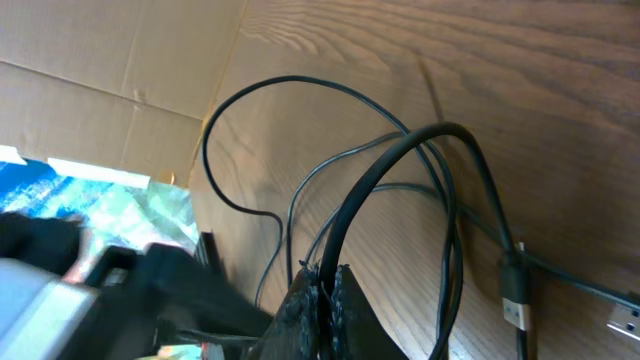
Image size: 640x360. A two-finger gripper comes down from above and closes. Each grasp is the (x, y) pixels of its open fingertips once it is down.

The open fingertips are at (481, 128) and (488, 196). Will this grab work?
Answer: Yes

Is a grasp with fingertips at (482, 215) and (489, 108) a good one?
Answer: Yes

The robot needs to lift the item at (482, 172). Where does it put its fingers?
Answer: [[491, 119], [492, 234]]

